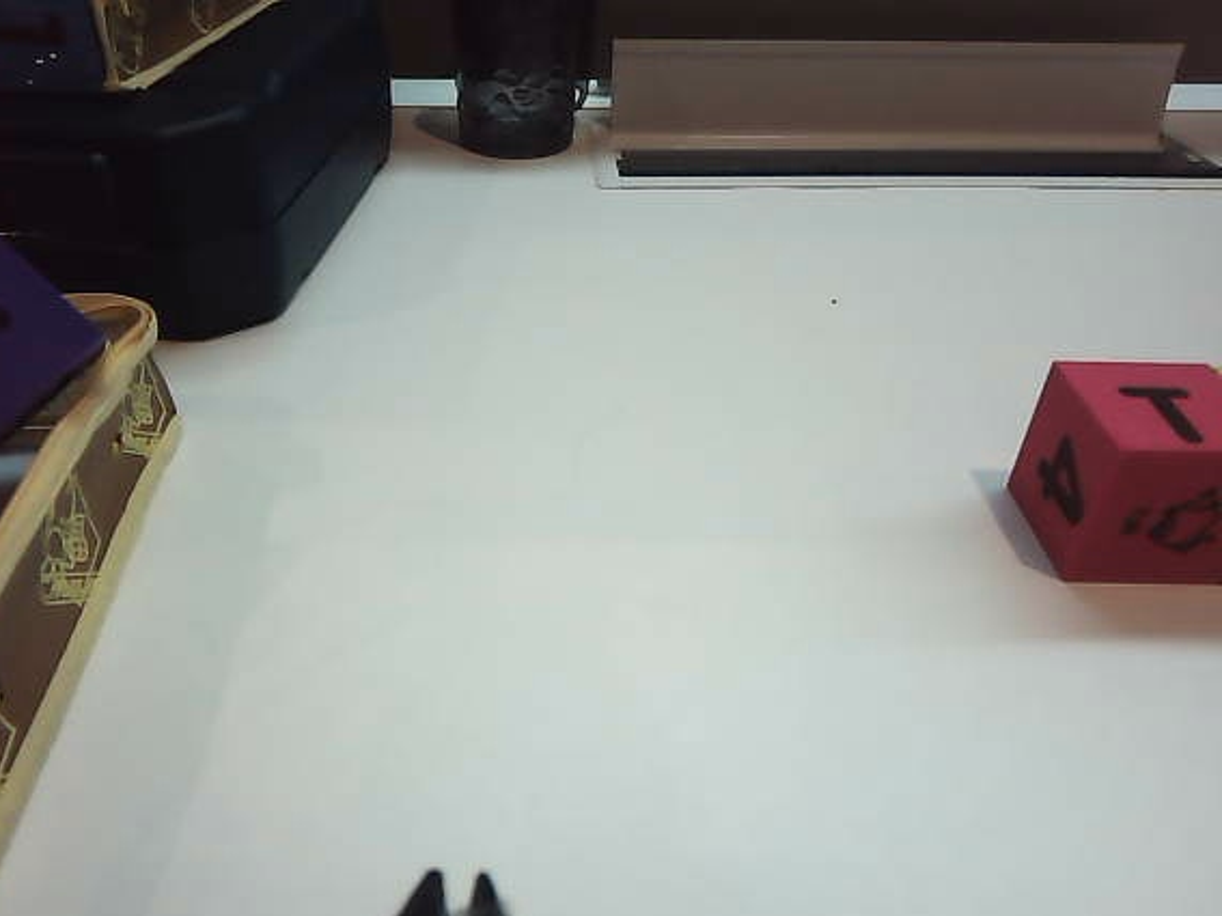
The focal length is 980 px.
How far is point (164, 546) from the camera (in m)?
0.318
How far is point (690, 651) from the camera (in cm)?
28.0
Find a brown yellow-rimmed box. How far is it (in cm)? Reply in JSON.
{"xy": [5, 667], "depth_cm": 23.9}
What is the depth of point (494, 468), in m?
0.352
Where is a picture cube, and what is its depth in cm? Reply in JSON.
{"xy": [1123, 470], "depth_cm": 27.9}
